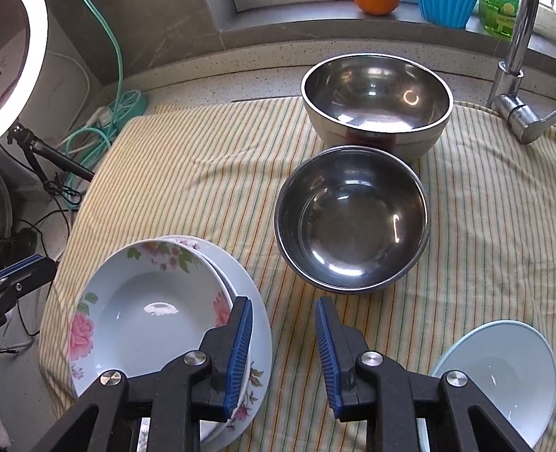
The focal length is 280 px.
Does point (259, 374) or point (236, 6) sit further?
point (236, 6)

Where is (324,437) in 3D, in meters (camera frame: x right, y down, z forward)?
(0.035, 0.164, 0.175)

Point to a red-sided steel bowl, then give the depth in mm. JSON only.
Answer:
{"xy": [353, 220], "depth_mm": 224}

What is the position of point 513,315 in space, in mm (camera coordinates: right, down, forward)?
(206, 77, 175)

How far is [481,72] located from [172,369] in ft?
1.836

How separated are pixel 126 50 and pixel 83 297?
522mm

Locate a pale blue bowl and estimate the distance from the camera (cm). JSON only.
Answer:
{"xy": [507, 376], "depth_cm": 12.0}

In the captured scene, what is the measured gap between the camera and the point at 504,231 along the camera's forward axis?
0.209m

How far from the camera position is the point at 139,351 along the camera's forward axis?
0.220 meters

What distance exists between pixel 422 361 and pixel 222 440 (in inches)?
6.44

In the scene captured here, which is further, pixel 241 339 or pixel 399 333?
pixel 399 333

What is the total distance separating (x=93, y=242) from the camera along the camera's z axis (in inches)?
12.65

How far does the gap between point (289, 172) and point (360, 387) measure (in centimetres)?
24.2

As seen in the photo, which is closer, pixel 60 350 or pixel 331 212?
pixel 331 212

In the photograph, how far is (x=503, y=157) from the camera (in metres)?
0.240

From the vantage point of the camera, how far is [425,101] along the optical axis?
0.764 ft

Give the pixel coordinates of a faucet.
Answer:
(520, 50)

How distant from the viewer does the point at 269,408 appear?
194 millimetres

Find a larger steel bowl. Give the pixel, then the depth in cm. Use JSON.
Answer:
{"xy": [378, 101], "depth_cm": 26.9}

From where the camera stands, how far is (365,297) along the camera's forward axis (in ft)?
0.717

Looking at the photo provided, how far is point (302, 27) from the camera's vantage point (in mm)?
391
